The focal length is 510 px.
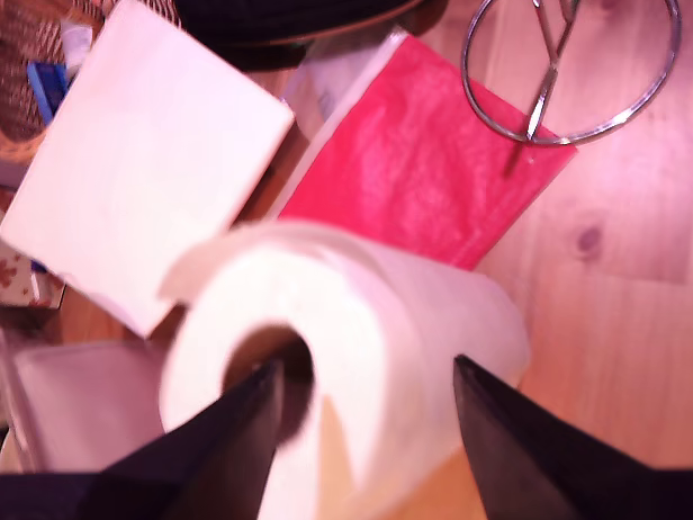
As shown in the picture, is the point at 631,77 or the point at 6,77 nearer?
the point at 631,77

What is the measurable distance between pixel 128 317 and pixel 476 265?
28.2 centimetres

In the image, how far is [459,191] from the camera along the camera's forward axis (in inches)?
14.35

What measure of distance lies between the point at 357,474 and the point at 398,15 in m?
0.362

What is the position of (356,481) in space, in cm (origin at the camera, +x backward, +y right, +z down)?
(-15.3, 0.3, 6.6)

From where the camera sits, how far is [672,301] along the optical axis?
0.984 ft

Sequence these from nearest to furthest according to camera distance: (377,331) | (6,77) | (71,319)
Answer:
(377,331) → (6,77) → (71,319)

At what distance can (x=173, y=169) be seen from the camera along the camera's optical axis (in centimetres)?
39.6

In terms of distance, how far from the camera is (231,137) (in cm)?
38.9

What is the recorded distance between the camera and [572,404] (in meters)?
0.318

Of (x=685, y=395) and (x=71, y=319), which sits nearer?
(x=685, y=395)

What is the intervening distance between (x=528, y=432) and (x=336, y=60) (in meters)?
0.392

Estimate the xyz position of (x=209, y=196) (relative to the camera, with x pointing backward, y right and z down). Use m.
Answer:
(-0.398, -0.107, -0.050)

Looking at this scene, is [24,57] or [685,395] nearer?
[685,395]

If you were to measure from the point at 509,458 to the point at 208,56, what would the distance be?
1.200ft

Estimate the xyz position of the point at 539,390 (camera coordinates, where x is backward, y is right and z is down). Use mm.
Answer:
(-328, 124, 84)

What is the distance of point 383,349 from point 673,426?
0.775ft

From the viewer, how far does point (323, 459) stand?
0.519 feet

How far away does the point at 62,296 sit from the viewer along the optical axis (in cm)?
56.2

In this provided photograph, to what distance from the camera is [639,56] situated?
0.323 metres

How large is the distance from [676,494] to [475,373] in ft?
0.213

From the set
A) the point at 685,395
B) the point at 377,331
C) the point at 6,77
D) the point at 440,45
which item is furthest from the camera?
the point at 6,77

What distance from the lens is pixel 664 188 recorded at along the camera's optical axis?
0.308m
